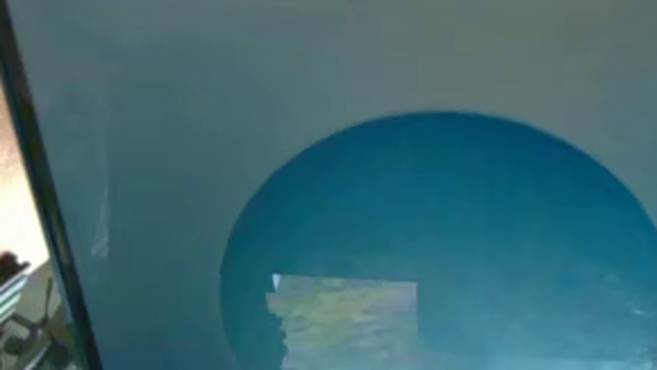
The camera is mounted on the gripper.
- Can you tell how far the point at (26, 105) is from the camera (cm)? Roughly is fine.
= 8
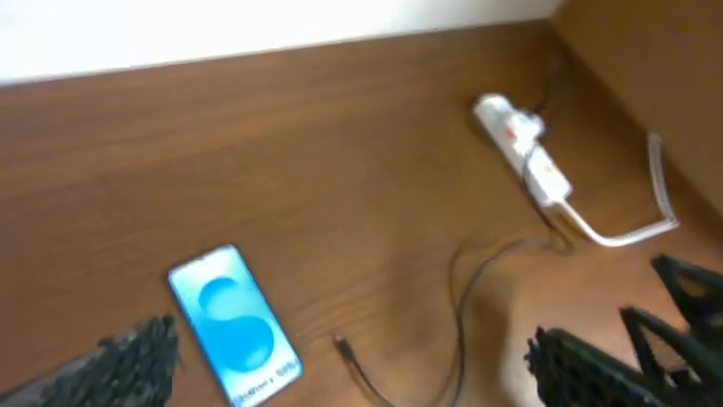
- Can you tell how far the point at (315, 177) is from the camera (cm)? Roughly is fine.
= 52
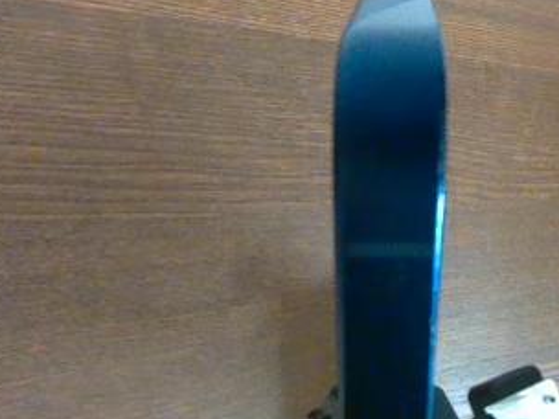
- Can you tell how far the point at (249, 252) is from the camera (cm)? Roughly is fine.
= 35
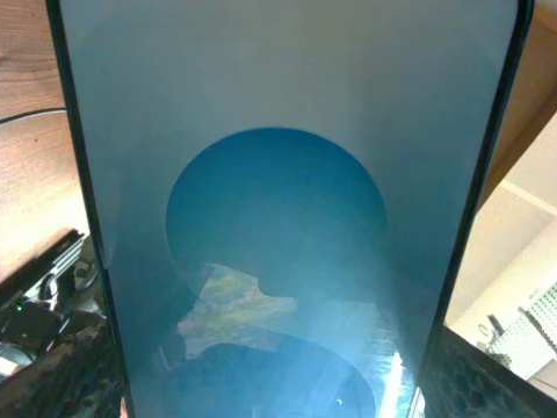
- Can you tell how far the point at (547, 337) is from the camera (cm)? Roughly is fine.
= 263
